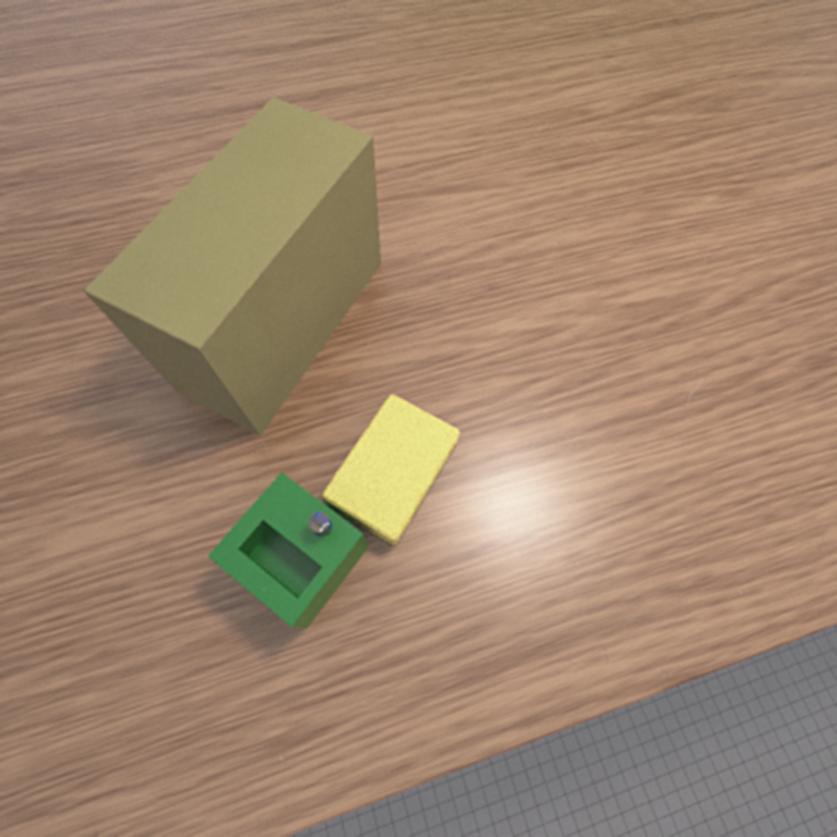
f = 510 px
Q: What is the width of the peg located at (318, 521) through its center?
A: 13 mm
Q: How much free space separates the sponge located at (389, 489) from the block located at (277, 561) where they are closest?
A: 6 mm
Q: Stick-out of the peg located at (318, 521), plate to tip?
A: 17 mm
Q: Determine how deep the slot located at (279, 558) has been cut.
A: 27 mm
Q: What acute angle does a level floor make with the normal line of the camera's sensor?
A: 66°
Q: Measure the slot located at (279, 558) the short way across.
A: 25 mm
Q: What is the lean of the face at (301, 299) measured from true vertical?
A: 0°
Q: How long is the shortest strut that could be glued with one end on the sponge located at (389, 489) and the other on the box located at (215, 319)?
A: 81 mm
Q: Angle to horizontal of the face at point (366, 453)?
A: 0°
